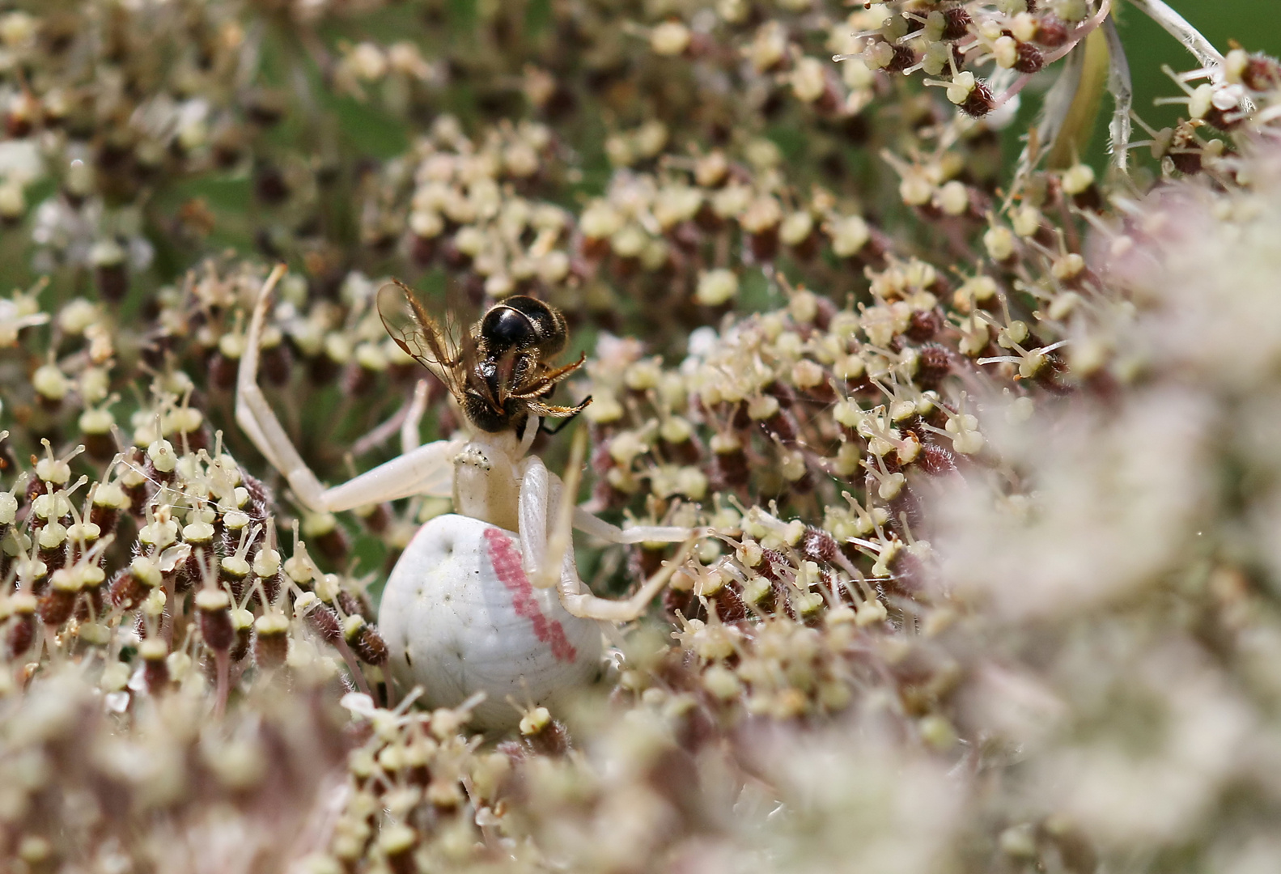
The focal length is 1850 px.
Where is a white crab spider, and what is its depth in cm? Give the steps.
Position in the image: (470, 557)
Opposite edges: (243, 354), (597, 669)
Span in the image = √((597 − 243)² + (669 − 354)²) = 474 px
Real span ≈ 1.4 cm
Distance = focal length × real span ÷ span in the image = 1850 × 1.4 ÷ 474 = 5.5 cm
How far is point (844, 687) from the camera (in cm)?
4.7
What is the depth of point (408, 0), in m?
0.08
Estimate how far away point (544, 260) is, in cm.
6.8
